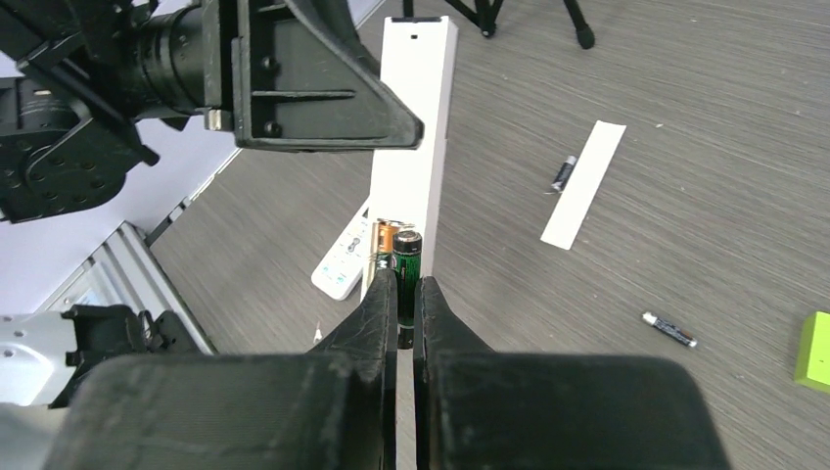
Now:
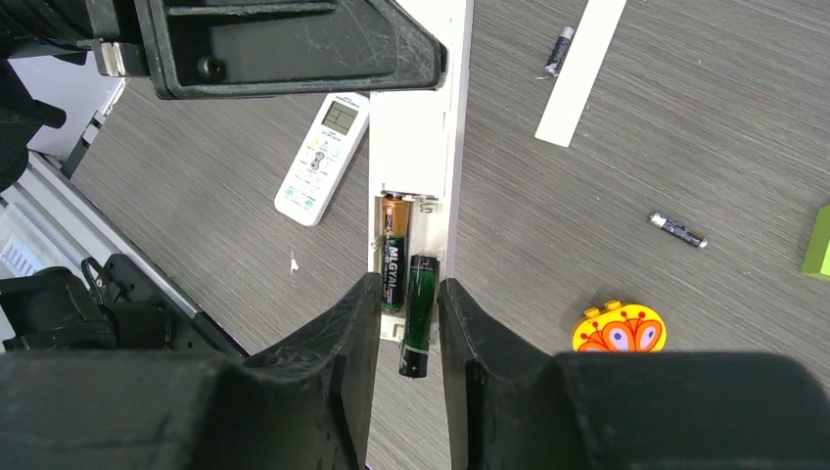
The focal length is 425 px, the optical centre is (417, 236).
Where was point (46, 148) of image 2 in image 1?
[139, 222]
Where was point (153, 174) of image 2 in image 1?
[216, 248]
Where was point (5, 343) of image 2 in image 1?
[67, 354]
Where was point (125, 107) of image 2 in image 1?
[209, 194]
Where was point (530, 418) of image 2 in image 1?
on the gripper
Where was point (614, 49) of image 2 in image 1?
[610, 174]
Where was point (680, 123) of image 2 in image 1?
[668, 237]
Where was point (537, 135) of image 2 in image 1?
[543, 238]
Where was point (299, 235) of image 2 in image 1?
[328, 308]
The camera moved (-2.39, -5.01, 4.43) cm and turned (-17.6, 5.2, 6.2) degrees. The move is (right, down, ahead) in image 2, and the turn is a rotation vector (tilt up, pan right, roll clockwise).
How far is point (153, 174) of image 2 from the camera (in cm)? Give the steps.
In image 1: (216, 248)
Lens distortion: small
Without the rotation = (216, 248) rotated by (17.6, -5.2, -6.2) degrees = (154, 138)
Disparity in y = 138 - 174 = -36 px
Pixels from centre = 138 - 236 = -98 px
Depth = (focal length · move down - pixels from centre · move ahead) / disparity = (425 · (-5.01) - (-98) · 4.43) / (-36) = (-2129.25 - (-434.14)) / (-36) = -1695.11 / (-36) = 47.1 cm
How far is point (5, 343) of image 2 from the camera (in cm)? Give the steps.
In image 1: (67, 354)
Lens distortion: small
Without the rotation = (67, 354) rotated by (17.6, -5.2, -6.2) degrees = (27, 265)
Disparity in y = 265 - 343 = -78 px
Pixels from centre = 265 - 236 = 29 px
Depth = (focal length · move down - pixels from centre · move ahead) / disparity = (425 · (-5.01) - 29 · 4.43) / (-78) = (-2129.25 - 128.47) / (-78) = -2257.72 / (-78) = 28.9 cm
